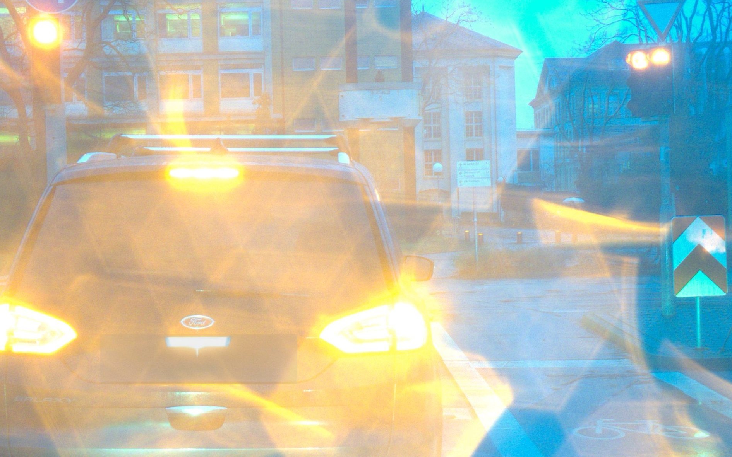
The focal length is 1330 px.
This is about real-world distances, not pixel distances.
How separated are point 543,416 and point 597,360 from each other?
73 centimetres

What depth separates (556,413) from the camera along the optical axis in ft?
41.2

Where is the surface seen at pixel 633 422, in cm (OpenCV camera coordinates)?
(249, 180, 1238)

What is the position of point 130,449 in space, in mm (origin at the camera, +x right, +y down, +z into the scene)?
(-830, 775, 4664)

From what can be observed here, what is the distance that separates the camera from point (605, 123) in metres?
12.5

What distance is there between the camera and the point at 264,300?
15.6 ft

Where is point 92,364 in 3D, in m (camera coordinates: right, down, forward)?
(-0.97, 0.48, 4.71)

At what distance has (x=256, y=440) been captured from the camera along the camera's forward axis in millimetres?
4684

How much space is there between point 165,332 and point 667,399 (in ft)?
28.0

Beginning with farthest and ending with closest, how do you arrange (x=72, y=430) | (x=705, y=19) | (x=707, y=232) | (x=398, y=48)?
(x=398, y=48) > (x=705, y=19) > (x=707, y=232) > (x=72, y=430)

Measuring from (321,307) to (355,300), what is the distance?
14 centimetres

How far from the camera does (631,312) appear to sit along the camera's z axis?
41.2 feet

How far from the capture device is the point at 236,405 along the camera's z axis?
4678 mm

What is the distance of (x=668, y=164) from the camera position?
492 inches

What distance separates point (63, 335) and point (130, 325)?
25 cm

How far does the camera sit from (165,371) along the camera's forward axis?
15.5 ft

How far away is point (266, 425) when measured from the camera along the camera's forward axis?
470 centimetres

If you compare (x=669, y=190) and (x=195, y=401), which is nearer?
(x=195, y=401)

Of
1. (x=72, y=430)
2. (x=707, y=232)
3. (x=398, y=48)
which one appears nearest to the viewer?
(x=72, y=430)

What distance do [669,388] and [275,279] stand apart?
836 cm

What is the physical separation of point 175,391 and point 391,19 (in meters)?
74.6

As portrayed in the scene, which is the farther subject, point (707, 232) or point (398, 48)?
point (398, 48)

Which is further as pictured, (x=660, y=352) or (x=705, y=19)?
(x=705, y=19)
